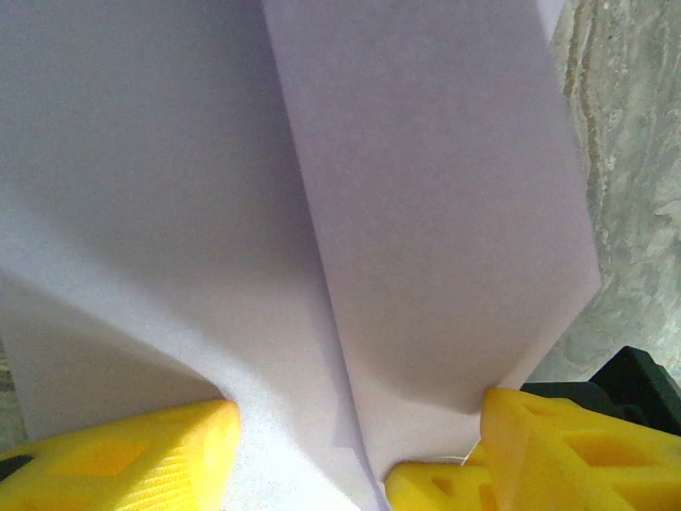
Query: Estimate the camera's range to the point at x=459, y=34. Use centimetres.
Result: 6.5 cm
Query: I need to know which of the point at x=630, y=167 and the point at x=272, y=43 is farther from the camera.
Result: the point at x=630, y=167
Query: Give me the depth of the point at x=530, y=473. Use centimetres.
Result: 6.9 cm
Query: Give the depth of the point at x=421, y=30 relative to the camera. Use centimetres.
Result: 6.2 cm
